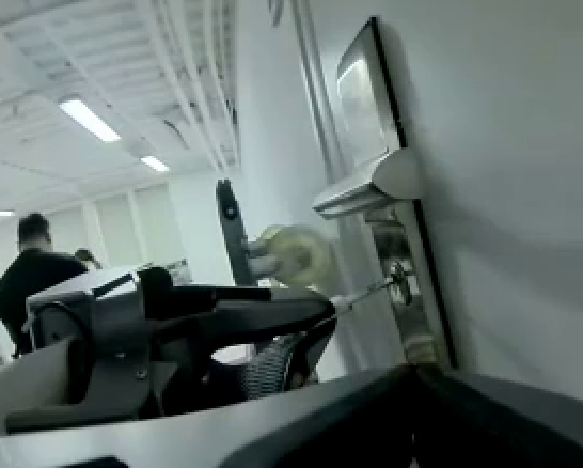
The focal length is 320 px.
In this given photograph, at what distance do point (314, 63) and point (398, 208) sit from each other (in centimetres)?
24.9

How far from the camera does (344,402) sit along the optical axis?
8.6cm

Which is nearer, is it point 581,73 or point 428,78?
point 581,73

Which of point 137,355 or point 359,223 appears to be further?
point 359,223

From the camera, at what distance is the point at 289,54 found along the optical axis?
554 millimetres

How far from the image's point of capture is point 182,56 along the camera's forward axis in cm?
213.2

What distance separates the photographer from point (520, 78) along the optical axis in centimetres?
10.1

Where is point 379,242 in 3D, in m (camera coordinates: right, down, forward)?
(0.071, 0.008, 0.263)

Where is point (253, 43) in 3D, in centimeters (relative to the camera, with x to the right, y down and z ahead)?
(-16.8, -64.5, 106.1)

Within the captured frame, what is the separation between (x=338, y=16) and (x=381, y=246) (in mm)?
213

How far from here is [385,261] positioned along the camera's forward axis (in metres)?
0.26

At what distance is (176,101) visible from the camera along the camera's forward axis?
3.23m

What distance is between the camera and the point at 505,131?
11.8 cm

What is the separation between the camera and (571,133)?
85mm

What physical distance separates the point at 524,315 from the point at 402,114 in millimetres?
151

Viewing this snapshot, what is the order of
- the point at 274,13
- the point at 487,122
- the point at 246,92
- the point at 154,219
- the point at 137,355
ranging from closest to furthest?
the point at 487,122, the point at 137,355, the point at 274,13, the point at 246,92, the point at 154,219

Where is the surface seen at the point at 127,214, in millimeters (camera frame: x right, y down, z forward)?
(-2791, -287, 5645)

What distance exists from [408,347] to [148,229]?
5.92 metres

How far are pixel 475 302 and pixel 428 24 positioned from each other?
0.17 metres

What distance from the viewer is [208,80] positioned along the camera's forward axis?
2638 mm

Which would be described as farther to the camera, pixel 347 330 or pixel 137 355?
pixel 347 330

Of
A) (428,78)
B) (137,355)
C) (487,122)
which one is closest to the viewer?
(487,122)

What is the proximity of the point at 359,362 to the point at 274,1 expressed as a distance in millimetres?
794
